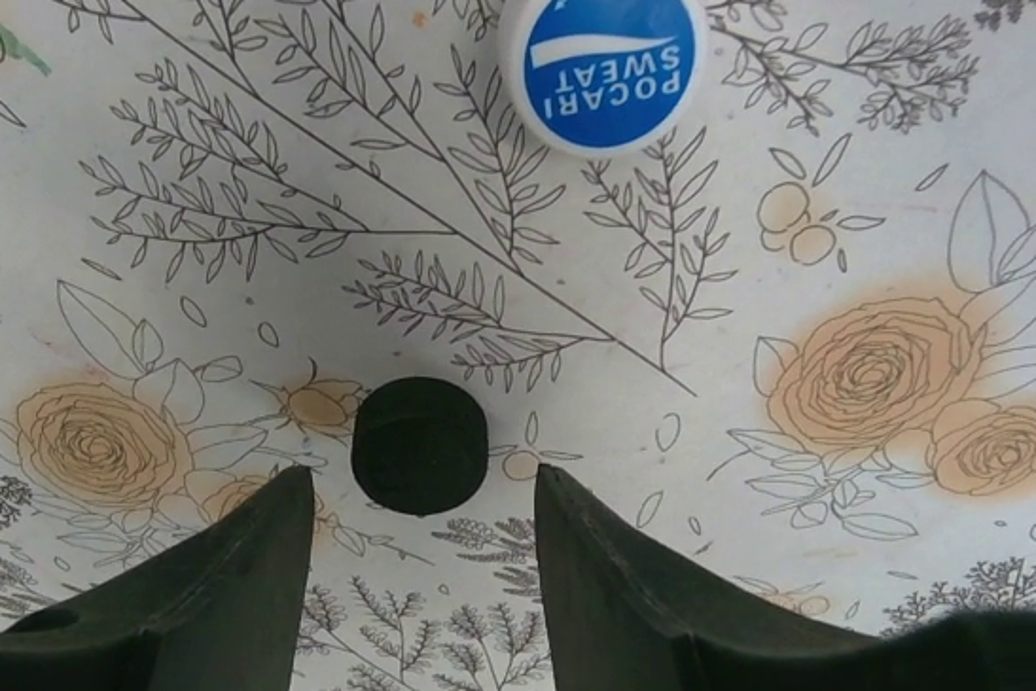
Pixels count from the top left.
Q1. Suppose the picture is mirrored left-to-right. Is the blue cap at (605,44) then to the right or left of the black cap at (419,445)?
A1. left

Q2. In 'the black cap at (419,445) is ___ the camera than the blue cap at (605,44)', which phrase, farther from or closer to, would make the sentence right?
A2. farther from

Q3. Would a left-to-right scan of this photo reach the black cap at (419,445) before the blue cap at (605,44)?
A3. yes

Q4. A scan reads the image's pixels row by row starting from the top. Which does it reach first, the blue cap at (605,44) or the black cap at (419,445)?
A4. the blue cap

